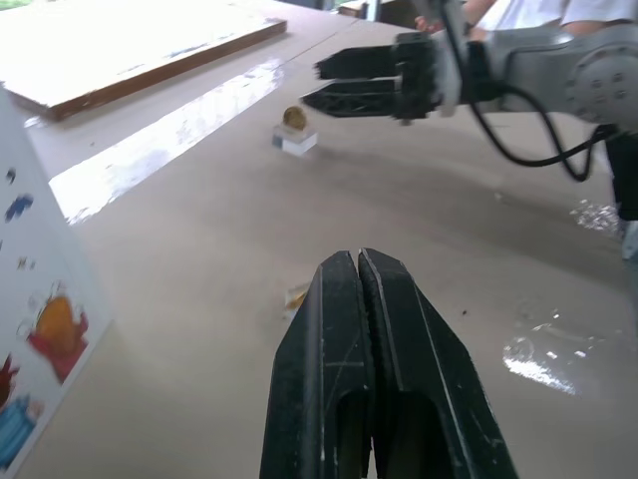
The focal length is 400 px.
What's the camera's distance to pixel column 347, row 360?
6.1 centimeters
Can you tell how far pixel column 372, row 283 is from the camera?
7.8 centimeters
Estimate depth: pixel column 120, row 235.
24.7 centimeters
